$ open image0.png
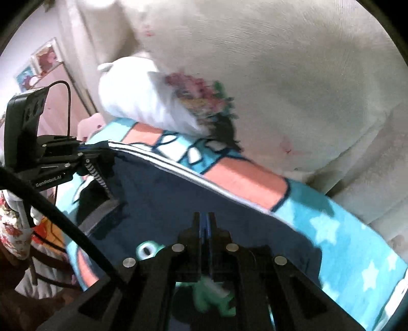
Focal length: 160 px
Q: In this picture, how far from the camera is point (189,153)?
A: That's 30.7 cm.
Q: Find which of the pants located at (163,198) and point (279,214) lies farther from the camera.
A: the pants located at (163,198)
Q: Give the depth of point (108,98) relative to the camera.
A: About 37.1 cm.
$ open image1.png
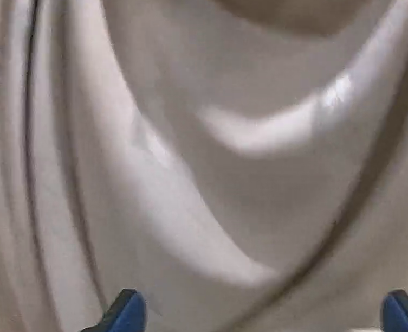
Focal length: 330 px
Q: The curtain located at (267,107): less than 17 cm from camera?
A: No
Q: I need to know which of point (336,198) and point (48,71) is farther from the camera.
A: Point (48,71), it's more distant.
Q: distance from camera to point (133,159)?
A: 51.1 cm from the camera.
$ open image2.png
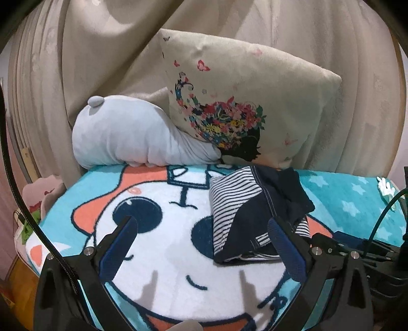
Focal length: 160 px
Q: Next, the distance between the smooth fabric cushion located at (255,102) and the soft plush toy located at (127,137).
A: I'd say 27.6 cm.
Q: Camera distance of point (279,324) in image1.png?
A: The depth is 54.6 cm.
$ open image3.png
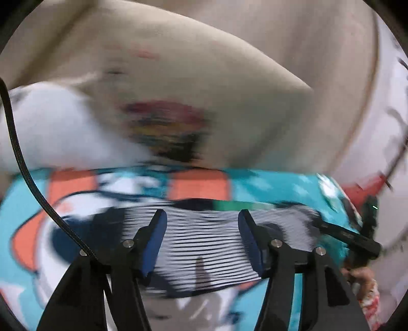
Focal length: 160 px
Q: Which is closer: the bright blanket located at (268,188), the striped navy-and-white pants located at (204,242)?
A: The striped navy-and-white pants is closer to the camera.
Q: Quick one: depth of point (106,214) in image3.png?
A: Its depth is about 21.9 cm.
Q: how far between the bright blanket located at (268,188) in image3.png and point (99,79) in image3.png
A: Best guess: 43.6 cm.
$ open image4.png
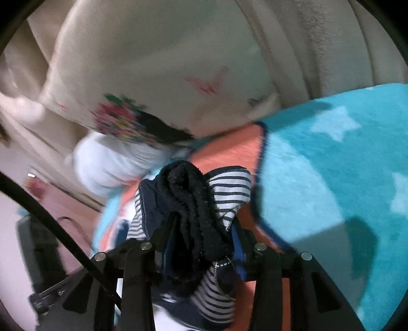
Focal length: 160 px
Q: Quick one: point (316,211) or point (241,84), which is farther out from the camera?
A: My answer is point (241,84).
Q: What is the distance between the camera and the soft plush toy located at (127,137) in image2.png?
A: Approximately 32.1 cm.
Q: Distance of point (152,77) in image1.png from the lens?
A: Close to 50.0 cm.
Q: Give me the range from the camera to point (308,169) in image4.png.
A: About 11.8 cm from the camera.
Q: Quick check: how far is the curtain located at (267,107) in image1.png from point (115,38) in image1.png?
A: It's about 27.6 cm.
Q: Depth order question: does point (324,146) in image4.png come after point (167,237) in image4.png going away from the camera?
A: Yes
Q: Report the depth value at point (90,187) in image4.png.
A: It's roughly 40.3 cm from the lens.
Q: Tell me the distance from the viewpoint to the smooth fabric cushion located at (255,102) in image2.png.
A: The smooth fabric cushion located at (255,102) in image2.png sits about 24.6 cm away.
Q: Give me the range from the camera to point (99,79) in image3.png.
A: 18.9 cm, roughly.
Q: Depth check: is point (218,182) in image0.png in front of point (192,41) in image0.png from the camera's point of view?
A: No
